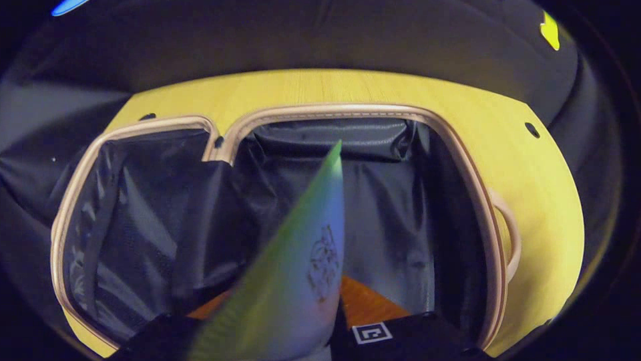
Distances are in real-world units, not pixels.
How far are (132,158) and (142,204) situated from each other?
7.6 centimetres

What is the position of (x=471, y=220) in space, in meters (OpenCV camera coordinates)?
(0.134, 0.040, 0.152)

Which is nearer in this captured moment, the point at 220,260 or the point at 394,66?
the point at 220,260

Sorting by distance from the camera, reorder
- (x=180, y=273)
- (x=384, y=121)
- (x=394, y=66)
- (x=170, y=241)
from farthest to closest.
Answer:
(x=394, y=66), (x=384, y=121), (x=170, y=241), (x=180, y=273)

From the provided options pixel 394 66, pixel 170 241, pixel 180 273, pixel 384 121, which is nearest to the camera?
pixel 180 273

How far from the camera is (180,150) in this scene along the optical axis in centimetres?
19.9

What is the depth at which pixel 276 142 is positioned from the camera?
22.2 cm

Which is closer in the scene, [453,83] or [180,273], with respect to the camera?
[180,273]

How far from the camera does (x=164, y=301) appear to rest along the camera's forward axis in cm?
12.4

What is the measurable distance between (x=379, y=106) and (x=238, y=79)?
0.916 feet

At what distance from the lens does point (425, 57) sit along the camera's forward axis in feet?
0.977

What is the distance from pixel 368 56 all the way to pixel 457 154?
26.5cm

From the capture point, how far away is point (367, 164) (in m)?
0.240

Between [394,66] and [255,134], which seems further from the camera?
[394,66]

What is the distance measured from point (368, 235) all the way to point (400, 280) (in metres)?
0.061

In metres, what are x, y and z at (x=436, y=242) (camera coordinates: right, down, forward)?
(0.121, 0.072, 0.189)

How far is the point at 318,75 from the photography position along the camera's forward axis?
344mm

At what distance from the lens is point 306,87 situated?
0.324 m

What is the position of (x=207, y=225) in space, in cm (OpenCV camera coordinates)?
(-8.3, 3.9, 14.0)

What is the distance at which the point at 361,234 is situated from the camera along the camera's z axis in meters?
0.198

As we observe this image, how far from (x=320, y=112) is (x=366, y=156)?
0.076m

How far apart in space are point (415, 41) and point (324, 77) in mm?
185

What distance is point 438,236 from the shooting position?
18.9 centimetres
